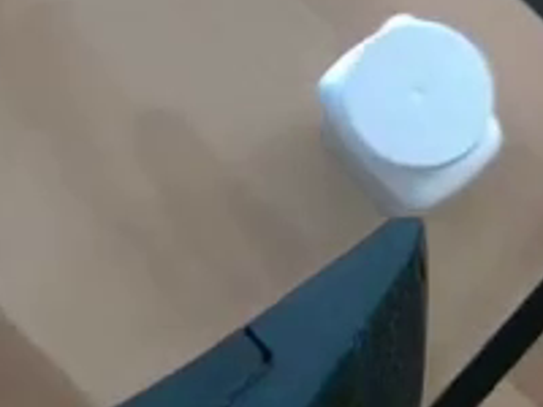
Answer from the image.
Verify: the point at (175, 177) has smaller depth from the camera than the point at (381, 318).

no

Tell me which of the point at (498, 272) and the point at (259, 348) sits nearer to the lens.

point at (259, 348)

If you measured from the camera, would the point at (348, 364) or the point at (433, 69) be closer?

point at (348, 364)

